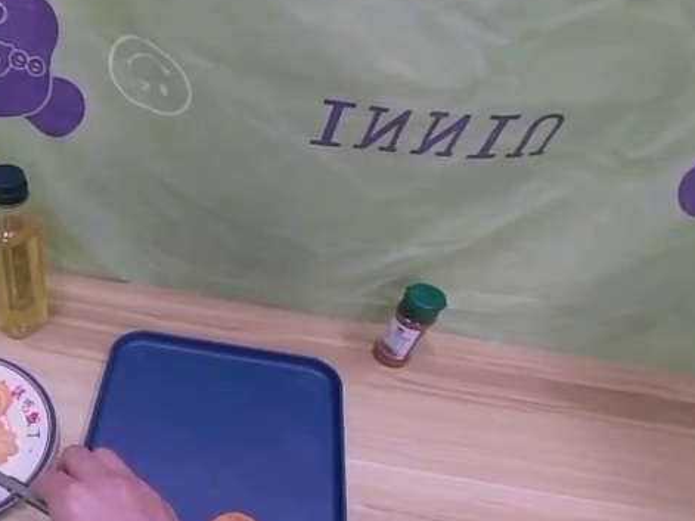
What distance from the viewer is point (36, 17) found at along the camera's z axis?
1.537 ft

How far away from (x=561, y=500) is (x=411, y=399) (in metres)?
0.149

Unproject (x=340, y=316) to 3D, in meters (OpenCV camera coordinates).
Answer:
(-0.007, 0.065, 0.751)

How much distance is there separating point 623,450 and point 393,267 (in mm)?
275

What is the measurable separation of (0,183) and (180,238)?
0.200 meters

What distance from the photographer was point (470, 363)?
738 millimetres

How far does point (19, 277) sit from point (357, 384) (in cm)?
33.6

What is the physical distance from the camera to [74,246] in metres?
0.655

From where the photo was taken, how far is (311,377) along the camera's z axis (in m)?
0.663

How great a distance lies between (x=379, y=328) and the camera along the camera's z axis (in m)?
0.755

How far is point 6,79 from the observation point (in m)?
0.489

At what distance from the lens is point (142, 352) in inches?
24.25

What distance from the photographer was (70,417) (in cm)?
55.6

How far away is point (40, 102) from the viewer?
20.21 inches

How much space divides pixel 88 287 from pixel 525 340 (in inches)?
17.76

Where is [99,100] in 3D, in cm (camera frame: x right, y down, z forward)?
(-19.0, -14.1, 51.9)

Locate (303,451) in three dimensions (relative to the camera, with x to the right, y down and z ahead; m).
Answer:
(-0.036, 0.183, 0.597)

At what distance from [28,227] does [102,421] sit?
0.199 metres
